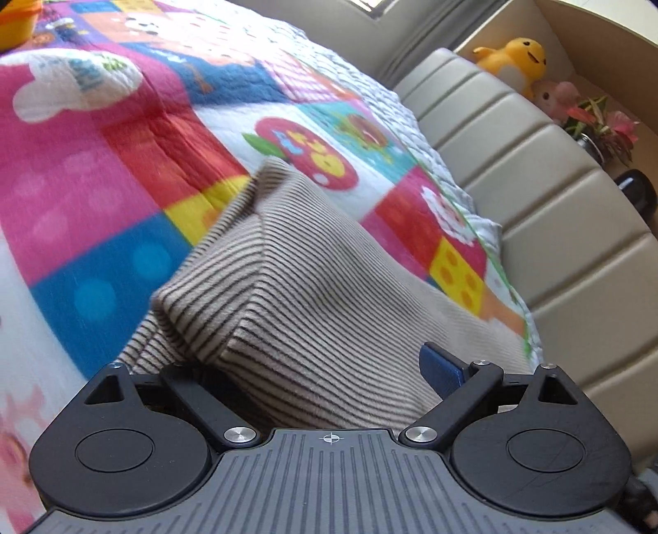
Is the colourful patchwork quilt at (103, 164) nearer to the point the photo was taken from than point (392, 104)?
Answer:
Yes
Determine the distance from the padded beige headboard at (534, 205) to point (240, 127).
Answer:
Roughly 597 millimeters
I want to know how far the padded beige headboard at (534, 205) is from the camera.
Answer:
Roughly 547 millimeters
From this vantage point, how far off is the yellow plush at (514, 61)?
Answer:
Roughly 871 millimeters
